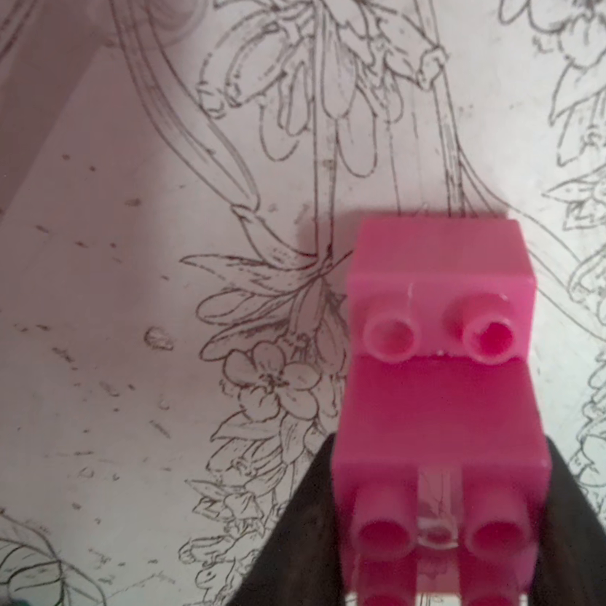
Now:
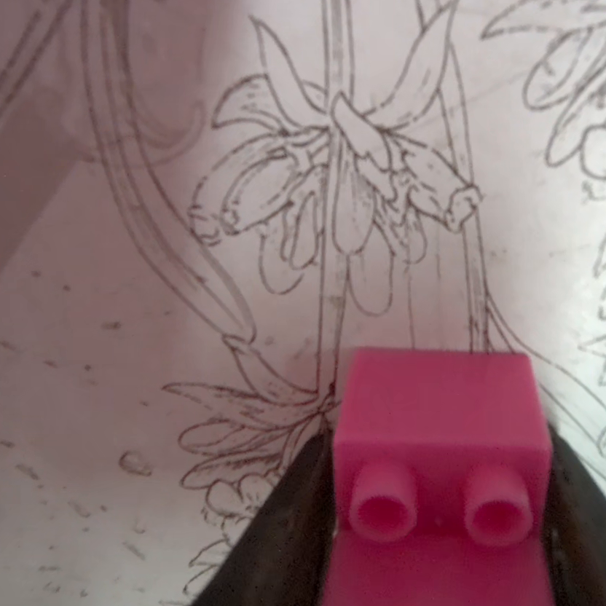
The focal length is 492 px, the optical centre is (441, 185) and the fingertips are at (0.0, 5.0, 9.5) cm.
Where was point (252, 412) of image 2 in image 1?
[260, 279]
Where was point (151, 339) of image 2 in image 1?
[168, 213]
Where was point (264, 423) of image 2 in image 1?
[271, 289]
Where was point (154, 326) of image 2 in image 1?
[170, 200]
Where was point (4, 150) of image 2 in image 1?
[36, 41]
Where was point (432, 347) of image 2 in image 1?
[415, 204]
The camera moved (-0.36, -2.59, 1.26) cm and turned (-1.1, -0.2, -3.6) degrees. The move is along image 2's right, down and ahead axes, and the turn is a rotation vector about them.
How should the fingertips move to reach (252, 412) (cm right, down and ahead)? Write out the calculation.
In image 1: (260, 279)
Lens distortion: small
With the camera's turn undone = (260, 279) rotated by (1.1, 0.2, 3.6) degrees = (257, 258)
Disparity in y = 258 - 412 = -154 px
Pixels from centre = 258 - 185 = 73 px
Depth = (focal length * move down - pixels from centre * move ahead) / disparity = (492 * (-2.59) - 73 * 1.26) / (-154) = (-1274.28 - 91.98) / (-154) = -1366.26 / (-154) = 8.9 cm
Right of the camera ~ -3.4 cm
Down from the camera ~ 3.8 cm
From the fingertips = (right, down, depth) - fingertips = (-3.4, 3.8, 8.9) - (0.0, 5.0, 9.5) = (-3.4, -1.2, -0.6) cm
Between the fingers? maybe
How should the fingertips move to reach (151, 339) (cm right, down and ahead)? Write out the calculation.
In image 1: (168, 213)
Lens distortion: small
With the camera's turn undone = (168, 213) rotated by (1.1, 0.2, 3.6) degrees = (169, 186)
Disparity in y = 186 - 339 = -153 px
Pixels from centre = 186 - 185 = 1 px
Depth = (focal length * move down - pixels from centre * move ahead) / disparity = (492 * (-2.59) - 1 * 1.26) / (-153) = (-1274.28 - 1.26) / (-153) = -1275.54 / (-153) = 8.3 cm
Right of the camera ~ -4.9 cm
Down from the camera ~ 2.4 cm
From the fingertips = (right, down, depth) - fingertips = (-4.9, 2.4, 8.3) - (0.0, 5.0, 9.5) = (-4.9, -2.6, -1.2) cm
Between the fingers? no
